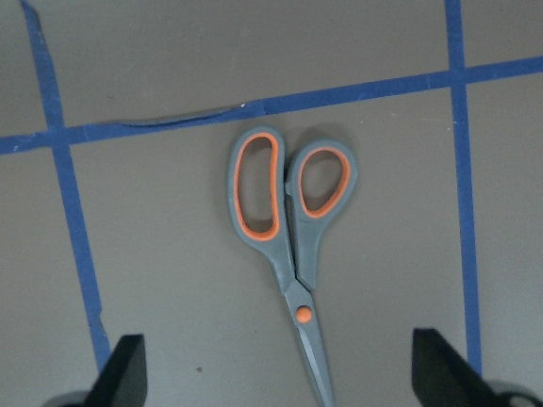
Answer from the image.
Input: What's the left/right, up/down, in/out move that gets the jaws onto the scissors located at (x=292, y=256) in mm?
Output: right 17 millimeters, up 1 millimeter, forward 108 millimeters
